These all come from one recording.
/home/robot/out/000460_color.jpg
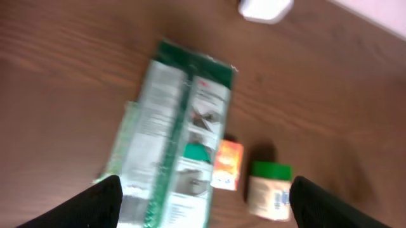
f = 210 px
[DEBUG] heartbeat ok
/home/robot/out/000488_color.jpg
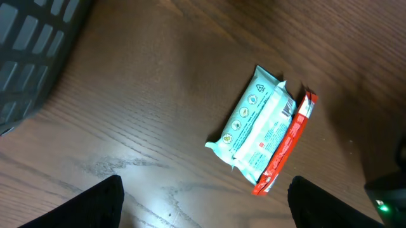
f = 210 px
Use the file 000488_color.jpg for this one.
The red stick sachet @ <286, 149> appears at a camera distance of 10.4 inches.
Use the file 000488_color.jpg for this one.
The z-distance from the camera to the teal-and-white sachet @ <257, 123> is 10.0 inches.
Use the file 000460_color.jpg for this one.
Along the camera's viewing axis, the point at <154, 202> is 10.4 inches out.
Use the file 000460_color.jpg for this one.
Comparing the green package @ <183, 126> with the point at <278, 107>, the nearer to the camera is the green package @ <183, 126>.
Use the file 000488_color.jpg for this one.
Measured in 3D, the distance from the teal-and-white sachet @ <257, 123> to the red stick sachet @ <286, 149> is 2.1 inches.
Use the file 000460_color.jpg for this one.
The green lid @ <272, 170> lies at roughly 12.6 inches from the camera.
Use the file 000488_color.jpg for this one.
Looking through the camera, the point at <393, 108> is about 11.9 inches away.
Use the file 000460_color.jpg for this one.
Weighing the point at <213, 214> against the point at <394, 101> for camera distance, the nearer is the point at <213, 214>.
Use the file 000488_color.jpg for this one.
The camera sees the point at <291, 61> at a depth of 10.9 inches.
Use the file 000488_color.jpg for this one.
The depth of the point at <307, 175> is 11.7 inches.
